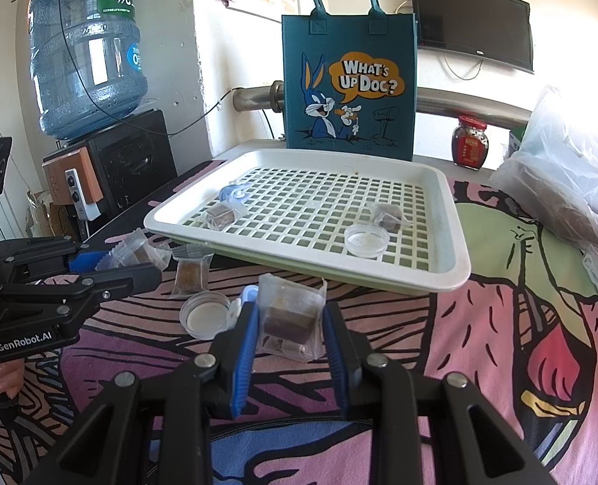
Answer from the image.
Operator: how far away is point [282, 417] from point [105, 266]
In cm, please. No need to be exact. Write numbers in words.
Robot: Fifteen centimetres
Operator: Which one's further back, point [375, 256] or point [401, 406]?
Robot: Point [375, 256]
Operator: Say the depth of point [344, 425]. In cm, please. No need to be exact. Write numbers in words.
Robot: Thirteen centimetres
